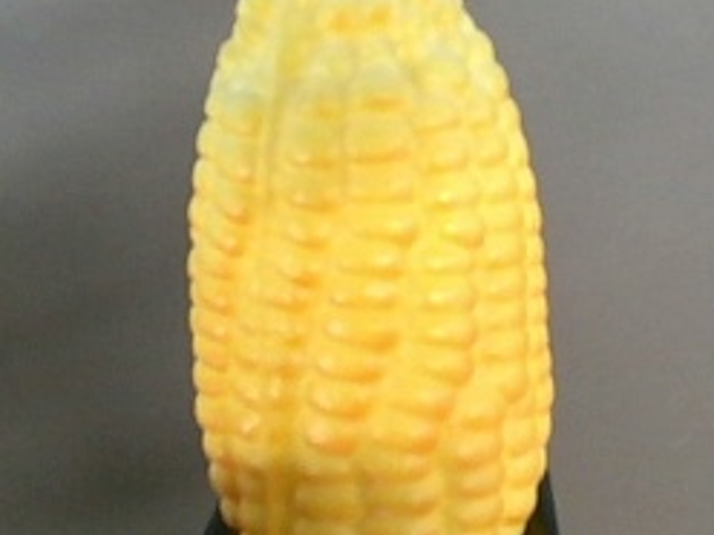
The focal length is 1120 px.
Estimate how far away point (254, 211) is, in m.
0.114
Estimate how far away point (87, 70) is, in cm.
39.2
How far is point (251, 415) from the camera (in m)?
0.117
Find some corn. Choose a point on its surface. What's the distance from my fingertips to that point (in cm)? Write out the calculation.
Where the fingertips would meet: at (391, 522), depth ≈ 16.4 cm
Corn: at (364, 214), depth ≈ 11.1 cm
Forward = object depth − fingertip depth = 11.1 − 16.4 = -5.3 cm
Right of the fingertips ≈ 0.1 cm
Down from the fingertips ≈ -5.0 cm
Straight-line distance = √(forward² + right² + down²) = √((-5.3)² + 0.1² + (-5.0)²) = 7.3 cm
